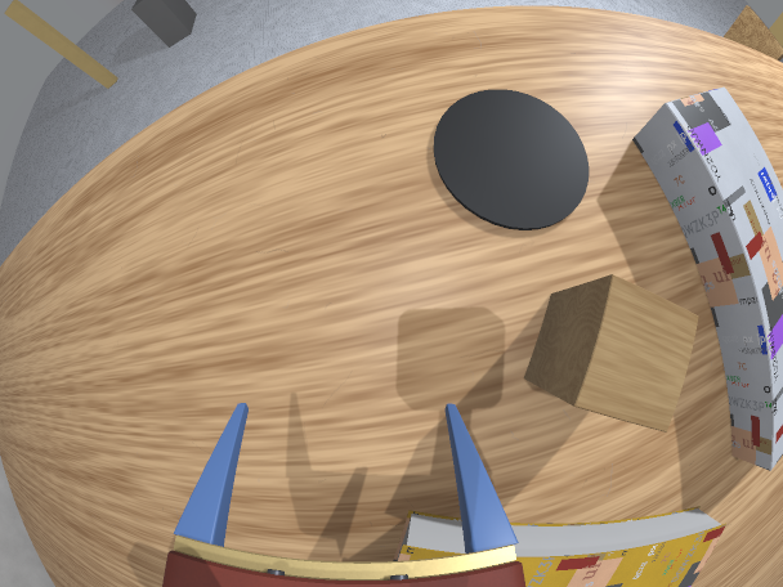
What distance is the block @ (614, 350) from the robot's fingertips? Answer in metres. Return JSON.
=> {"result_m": 0.101}
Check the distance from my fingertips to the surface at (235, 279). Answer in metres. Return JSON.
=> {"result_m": 0.113}
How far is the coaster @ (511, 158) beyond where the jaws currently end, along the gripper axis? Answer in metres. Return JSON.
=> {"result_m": 0.104}
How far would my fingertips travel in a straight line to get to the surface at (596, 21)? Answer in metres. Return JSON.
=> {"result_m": 0.352}
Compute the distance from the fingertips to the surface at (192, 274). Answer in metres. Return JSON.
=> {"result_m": 0.144}
